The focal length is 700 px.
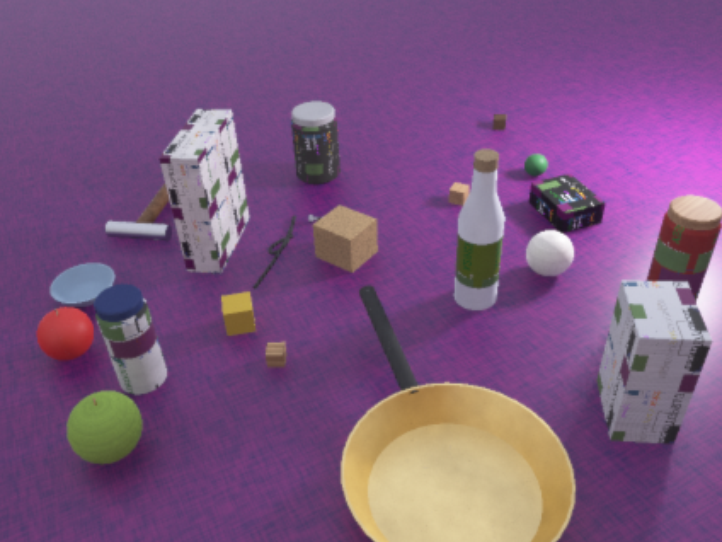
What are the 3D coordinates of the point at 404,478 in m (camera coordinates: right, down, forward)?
(0.048, 0.230, 0.779)

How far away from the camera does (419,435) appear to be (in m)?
0.82

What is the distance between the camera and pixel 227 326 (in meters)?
0.96

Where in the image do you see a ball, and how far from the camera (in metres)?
(549, 253), 1.009 metres

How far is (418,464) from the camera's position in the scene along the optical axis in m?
0.79

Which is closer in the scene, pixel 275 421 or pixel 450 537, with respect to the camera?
pixel 450 537

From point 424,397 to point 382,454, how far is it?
8.3 cm

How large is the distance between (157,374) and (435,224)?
523 mm

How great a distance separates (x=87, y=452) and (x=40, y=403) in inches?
6.56

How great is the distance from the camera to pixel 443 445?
81.2 centimetres

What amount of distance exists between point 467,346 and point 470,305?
76mm

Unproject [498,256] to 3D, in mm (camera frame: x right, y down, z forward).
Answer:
(184, -19, 953)

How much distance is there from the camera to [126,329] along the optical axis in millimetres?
820

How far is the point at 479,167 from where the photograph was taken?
2.881ft

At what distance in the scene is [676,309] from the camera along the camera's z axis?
0.75 meters

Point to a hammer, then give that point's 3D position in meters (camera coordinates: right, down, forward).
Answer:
(143, 222), at (-0.369, -0.082, 1.170)

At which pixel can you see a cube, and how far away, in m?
[239, 314], 0.956 m

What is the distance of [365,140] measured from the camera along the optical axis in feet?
4.64

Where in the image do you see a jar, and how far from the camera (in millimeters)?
(130,338), 829 millimeters
